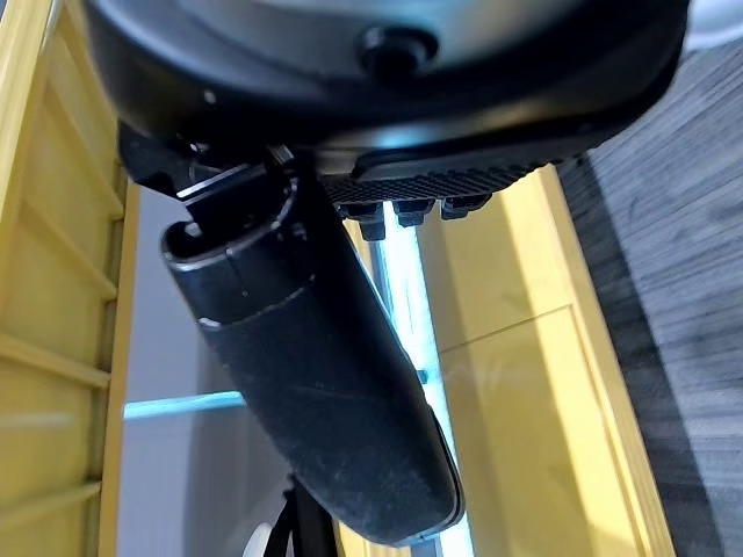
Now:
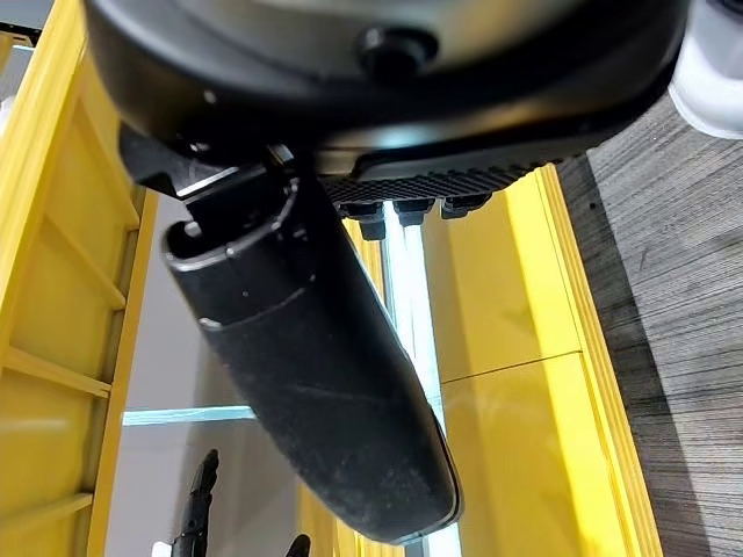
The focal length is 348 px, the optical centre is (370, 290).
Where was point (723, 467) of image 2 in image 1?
[717, 409]
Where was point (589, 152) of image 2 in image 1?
hidden
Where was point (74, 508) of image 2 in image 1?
[83, 496]
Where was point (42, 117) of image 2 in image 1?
[9, 103]
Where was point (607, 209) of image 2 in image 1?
[594, 164]
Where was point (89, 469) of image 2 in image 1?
[95, 456]
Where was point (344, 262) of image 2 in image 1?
on the gripper
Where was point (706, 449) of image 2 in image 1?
[699, 395]
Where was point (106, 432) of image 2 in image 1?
[108, 422]
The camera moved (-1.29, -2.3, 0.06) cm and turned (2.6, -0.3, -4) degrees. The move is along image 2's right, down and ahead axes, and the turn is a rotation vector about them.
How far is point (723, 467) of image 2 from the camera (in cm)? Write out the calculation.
In image 1: (717, 409)
Lens distortion: too large to triangulate
Depth by eye ≈ 52.2 cm
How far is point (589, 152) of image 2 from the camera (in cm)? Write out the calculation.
In image 1: hidden, so can't triangulate
Depth by eye ≈ 73.8 cm
